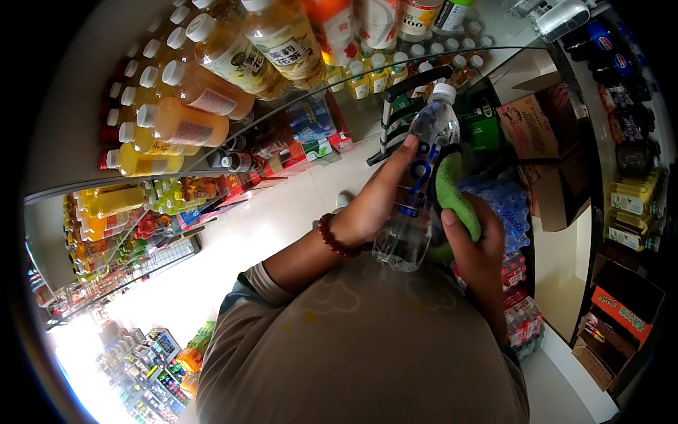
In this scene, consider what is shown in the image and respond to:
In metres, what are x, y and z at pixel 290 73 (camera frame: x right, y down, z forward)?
(-0.087, -0.186, 0.237)

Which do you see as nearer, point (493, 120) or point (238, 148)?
point (238, 148)

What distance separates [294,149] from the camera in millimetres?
927

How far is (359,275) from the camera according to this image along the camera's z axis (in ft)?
0.945

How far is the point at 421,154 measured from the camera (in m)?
0.224

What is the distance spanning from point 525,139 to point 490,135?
0.431 meters

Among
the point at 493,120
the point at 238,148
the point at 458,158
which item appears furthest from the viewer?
the point at 493,120

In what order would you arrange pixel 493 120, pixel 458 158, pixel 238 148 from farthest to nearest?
pixel 493 120 → pixel 238 148 → pixel 458 158

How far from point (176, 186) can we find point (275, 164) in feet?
1.542

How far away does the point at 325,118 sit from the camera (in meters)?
0.787

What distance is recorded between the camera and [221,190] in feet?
3.153

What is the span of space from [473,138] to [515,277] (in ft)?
2.819

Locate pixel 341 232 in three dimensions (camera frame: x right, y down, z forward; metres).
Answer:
(-0.016, 0.024, 0.256)

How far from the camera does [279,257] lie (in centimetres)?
31.4

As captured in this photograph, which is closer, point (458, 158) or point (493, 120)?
point (458, 158)

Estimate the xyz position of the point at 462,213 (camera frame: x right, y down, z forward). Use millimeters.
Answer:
(102, 1, 186)

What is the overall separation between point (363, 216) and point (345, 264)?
0.103 metres

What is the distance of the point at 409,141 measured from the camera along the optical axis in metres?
0.220

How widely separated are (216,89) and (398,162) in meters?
0.268

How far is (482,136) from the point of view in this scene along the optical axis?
106.7 cm

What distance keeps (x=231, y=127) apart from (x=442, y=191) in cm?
64.6

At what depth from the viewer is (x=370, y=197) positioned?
229 millimetres
